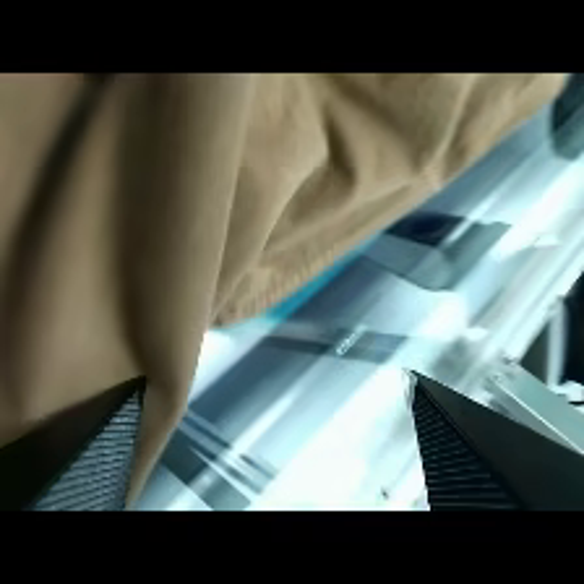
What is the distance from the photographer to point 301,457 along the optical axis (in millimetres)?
358

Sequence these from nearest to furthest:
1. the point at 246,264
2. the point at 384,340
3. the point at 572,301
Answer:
the point at 246,264 → the point at 384,340 → the point at 572,301

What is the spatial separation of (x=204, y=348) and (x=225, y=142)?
4.21 inches

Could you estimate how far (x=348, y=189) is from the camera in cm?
31.2

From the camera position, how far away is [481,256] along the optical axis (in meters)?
0.452

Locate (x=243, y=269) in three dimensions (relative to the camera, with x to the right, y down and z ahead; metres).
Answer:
(-0.013, -0.014, 0.280)

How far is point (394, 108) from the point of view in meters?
0.319

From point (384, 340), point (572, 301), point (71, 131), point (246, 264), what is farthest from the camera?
point (572, 301)

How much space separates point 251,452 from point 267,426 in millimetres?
16

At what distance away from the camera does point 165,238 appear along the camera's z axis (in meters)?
0.224

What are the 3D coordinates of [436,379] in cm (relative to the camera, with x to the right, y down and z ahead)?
(11.9, 5.6, 45.3)

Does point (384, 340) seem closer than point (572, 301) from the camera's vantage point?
Yes

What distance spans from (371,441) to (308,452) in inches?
2.55

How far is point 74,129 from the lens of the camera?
20.2 cm

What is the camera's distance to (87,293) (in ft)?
0.712

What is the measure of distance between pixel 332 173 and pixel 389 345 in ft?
0.443

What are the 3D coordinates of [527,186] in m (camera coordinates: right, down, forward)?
(0.197, -0.089, 0.483)

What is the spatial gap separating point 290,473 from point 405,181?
177 millimetres

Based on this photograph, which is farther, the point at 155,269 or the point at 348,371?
the point at 348,371

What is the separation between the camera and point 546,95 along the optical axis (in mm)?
454

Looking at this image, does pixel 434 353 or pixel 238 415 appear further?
pixel 434 353

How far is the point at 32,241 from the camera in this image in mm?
204

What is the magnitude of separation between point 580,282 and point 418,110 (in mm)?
333
